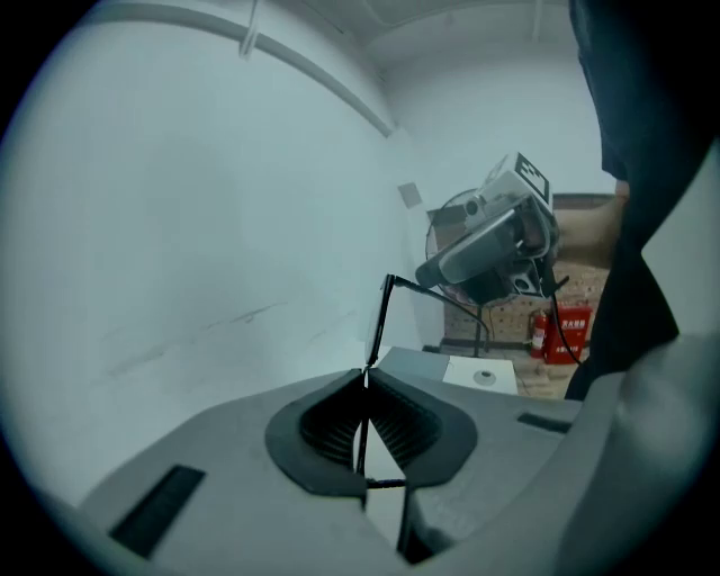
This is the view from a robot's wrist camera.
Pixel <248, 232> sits 38.6 centimeters from the camera.
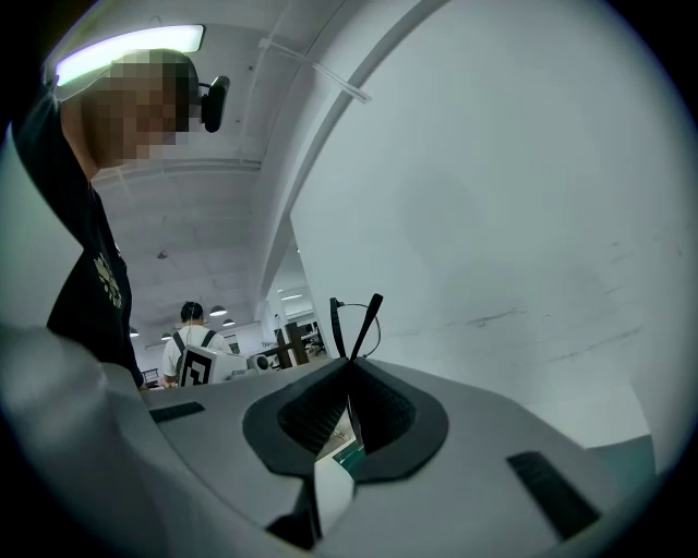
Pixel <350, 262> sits 78.8 centimeters from the camera.
